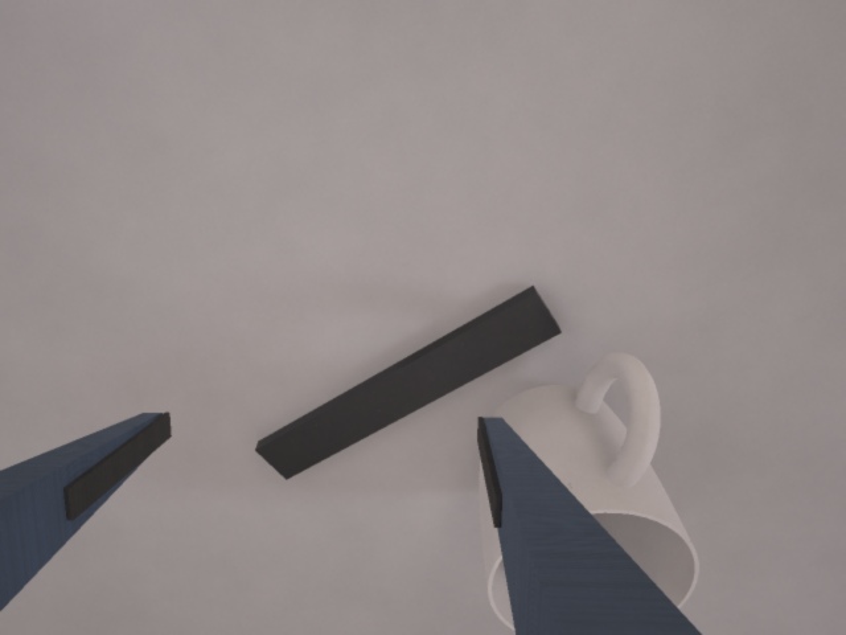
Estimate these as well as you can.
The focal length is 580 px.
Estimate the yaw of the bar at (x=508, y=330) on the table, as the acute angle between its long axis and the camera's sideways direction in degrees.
34
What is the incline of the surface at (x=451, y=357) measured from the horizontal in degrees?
0
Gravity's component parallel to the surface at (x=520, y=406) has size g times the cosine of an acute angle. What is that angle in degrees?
10
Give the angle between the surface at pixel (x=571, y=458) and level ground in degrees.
88
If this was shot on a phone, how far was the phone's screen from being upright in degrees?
61
